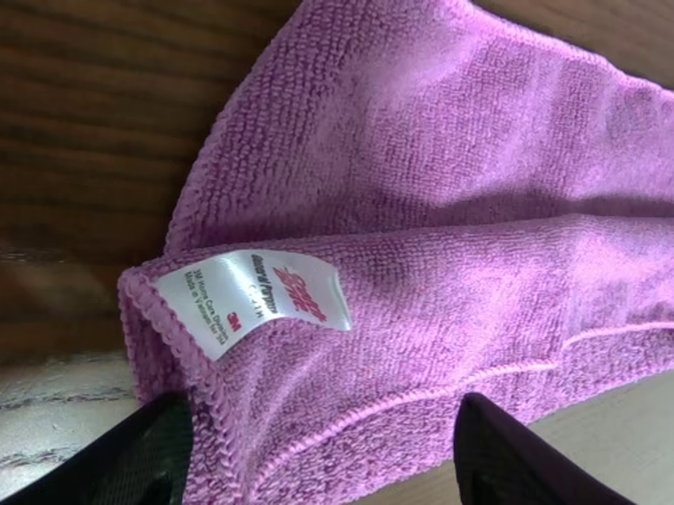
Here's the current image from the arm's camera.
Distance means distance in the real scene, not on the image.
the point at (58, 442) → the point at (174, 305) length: 5 cm
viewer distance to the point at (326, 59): 10 cm
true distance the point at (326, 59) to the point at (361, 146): 2 cm
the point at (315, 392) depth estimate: 12 cm
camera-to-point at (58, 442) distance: 10 cm
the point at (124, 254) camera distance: 10 cm
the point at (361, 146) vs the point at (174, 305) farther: the point at (361, 146)
